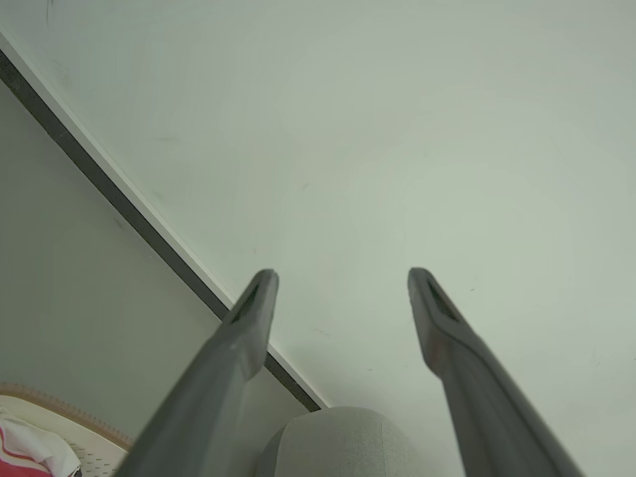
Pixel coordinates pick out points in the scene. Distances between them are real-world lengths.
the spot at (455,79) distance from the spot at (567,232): 0.399 metres
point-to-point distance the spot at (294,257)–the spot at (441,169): 0.345 metres
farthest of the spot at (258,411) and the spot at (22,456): The spot at (258,411)
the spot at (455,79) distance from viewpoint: 0.499 metres
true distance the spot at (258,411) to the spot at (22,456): 0.520 metres
